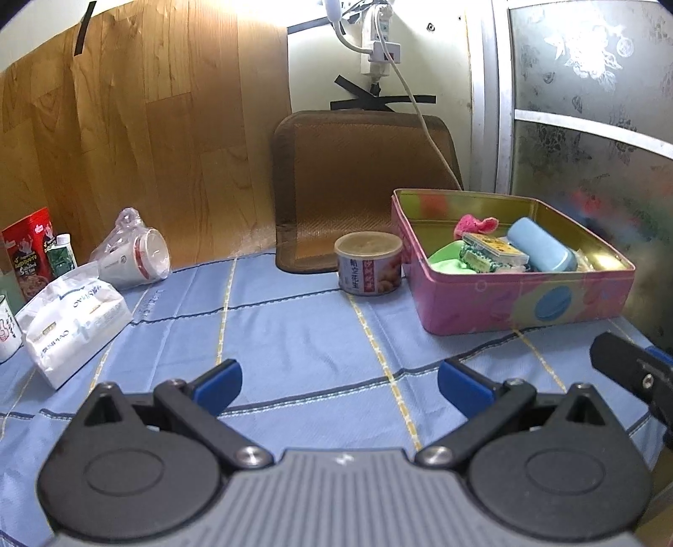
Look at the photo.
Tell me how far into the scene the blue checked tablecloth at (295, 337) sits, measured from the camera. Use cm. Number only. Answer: 32
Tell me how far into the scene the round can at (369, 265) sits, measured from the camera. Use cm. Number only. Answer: 36
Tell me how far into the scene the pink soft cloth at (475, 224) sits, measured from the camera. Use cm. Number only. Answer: 41
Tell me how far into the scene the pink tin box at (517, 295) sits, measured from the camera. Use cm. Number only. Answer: 28
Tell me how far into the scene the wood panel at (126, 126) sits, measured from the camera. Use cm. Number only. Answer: 40
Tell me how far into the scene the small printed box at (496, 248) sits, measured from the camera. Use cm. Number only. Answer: 35
